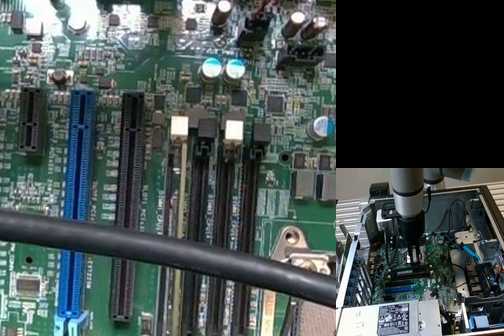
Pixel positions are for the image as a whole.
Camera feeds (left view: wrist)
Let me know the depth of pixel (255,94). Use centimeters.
19.7cm.
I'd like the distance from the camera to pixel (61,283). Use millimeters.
179mm.
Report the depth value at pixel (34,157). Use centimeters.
19.1cm.
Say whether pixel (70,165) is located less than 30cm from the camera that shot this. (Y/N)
Y.
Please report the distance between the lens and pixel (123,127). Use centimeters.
18.6cm.
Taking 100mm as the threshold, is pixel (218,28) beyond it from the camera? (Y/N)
Y.
